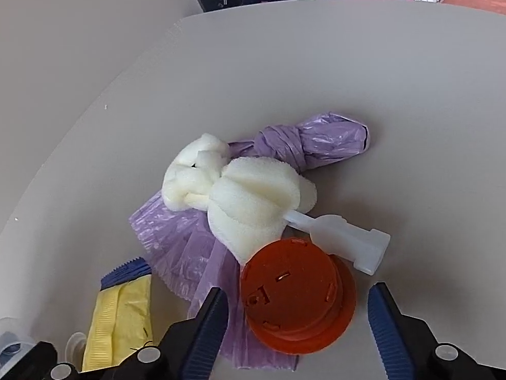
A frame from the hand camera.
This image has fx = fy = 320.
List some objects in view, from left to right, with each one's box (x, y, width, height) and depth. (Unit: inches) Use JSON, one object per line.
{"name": "white plastic piece", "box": [65, 331, 22, 40], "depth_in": 5.0}
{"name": "purple plastic bag", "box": [130, 113, 238, 257], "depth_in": 6.1}
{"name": "orange plastic lid", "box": [240, 238, 116, 116], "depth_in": 4.1}
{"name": "white plastic piece", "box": [284, 211, 107, 64], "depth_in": 4.8}

